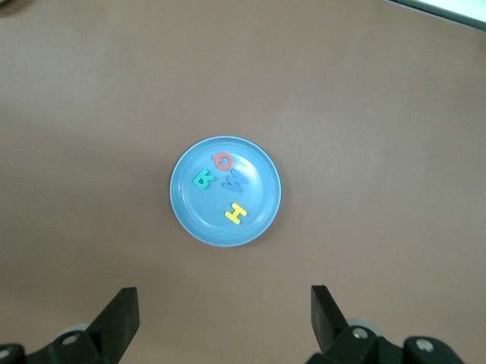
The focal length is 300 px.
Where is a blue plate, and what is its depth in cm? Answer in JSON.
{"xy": [225, 182], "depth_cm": 53.4}
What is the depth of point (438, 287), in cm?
53.6
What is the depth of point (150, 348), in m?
0.566
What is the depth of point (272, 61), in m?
0.522
